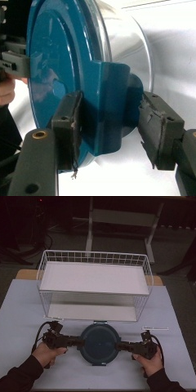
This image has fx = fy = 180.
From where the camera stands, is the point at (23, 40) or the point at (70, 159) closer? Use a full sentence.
In the comparison between the point at (23, 40) and the point at (70, 159), the closer to the camera is the point at (70, 159).
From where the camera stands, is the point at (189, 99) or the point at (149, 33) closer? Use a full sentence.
In the comparison between the point at (189, 99) and the point at (149, 33), the closer to the camera is the point at (189, 99).
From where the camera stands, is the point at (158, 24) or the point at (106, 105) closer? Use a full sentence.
In the comparison between the point at (158, 24) and the point at (106, 105), the closer to the camera is the point at (106, 105).
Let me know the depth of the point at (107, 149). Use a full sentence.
From the lens, the point at (107, 149) is about 9.1 centimetres away.
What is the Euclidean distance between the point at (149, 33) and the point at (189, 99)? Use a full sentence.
The 3D distance between the point at (149, 33) and the point at (189, 99) comes to 9.6 centimetres.
